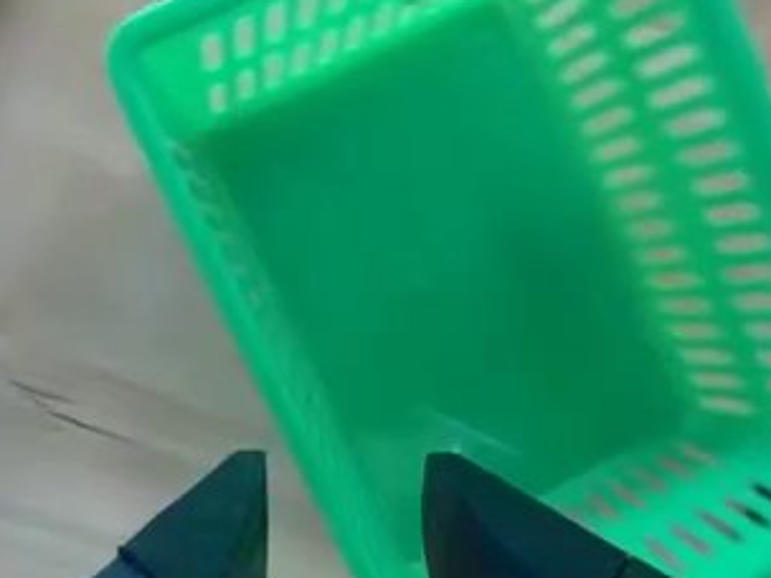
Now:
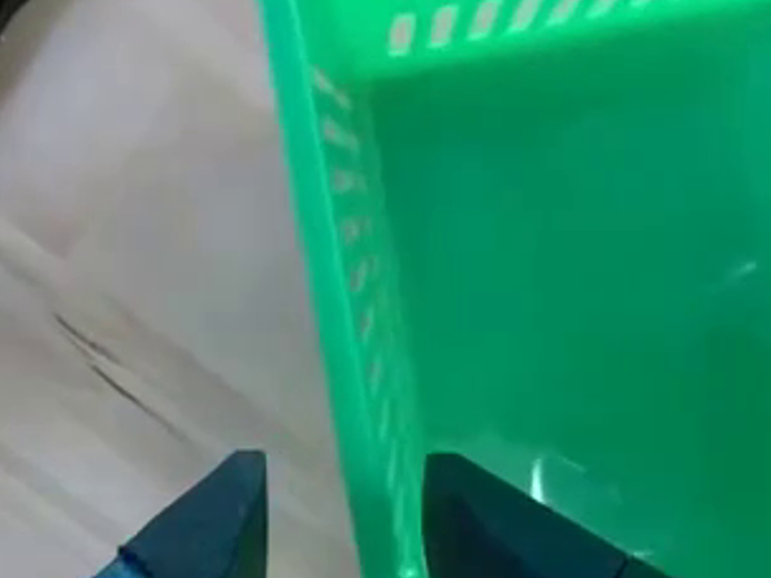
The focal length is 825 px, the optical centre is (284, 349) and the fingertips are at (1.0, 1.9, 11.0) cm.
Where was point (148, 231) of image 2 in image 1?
[66, 293]
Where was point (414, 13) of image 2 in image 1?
[222, 82]
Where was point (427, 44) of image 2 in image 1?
[237, 99]
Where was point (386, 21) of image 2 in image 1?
[204, 92]
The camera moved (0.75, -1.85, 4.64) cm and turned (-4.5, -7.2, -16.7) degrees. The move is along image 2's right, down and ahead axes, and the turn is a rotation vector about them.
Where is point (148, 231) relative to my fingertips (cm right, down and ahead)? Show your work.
Match in image 1: (66, 293)
Lens distortion: small
Corrected for the turn = (66, 293) rotated by (4.5, 7.2, 16.7) degrees = (205, 185)
Shift in x = 205 − 148 = 57 px
Pixels from centre = 205 − 284 = -79 px
Depth = (focal length × move right − pixels from centre × move ahead) / shift = (825 × 0.75 − (-79) × 4.64) / 57 = (618.75 − (-366.56)) / 57 = 985.31 / 57 = 17.3 cm
Right of the camera = (x − centre x) × depth / focal length = (148 − 284) × 17.3 / 825 = -2.9 cm
Down from the camera = (y − centre y) × depth / focal length = (231 − 349) × 17.3 / 825 = -2.5 cm
From the fingertips = (right, down, depth) − fingertips = (-2.9, -2.5, 17.3) − (1.0, 1.9, 11.0) = (-3.9, -4.4, 6.3) cm
Would the fingertips close on that exact spot? no
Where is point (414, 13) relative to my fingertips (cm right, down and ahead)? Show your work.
Match in image 1: (222, 82)
Lens distortion: small
Corrected for the turn = (222, 82) rotated by (4.5, 7.2, 16.7) degrees = (416, 16)
Shift in y = 16 − 13 = 3 px, too small to triangulate
Estimated depth ≈ 13.4 cm
Right of the camera = (x − centre x) × depth / focal length = (414 − 284) × 13.4 / 825 = 2.1 cm
Down from the camera = (y − centre y) × depth / focal length = (13 − 349) × 13.4 / 825 = -5.5 cm
From the fingertips = (right, down, depth) − fingertips = (2.1, -5.5, 13.4) − (1.0, 1.9, 11.0) = (1.1, -7.4, 2.4) cm
Would the fingertips close on that exact spot? no
